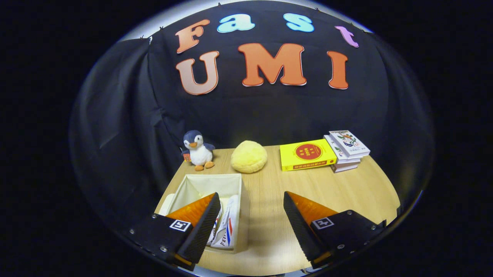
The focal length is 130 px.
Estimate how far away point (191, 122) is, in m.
0.835
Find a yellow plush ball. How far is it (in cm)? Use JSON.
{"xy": [249, 156], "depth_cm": 52.7}
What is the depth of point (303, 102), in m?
0.654
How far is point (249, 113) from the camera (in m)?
0.735
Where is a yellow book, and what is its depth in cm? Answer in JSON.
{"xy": [307, 154], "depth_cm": 55.6}
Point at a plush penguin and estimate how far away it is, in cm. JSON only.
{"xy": [201, 149], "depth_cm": 58.8}
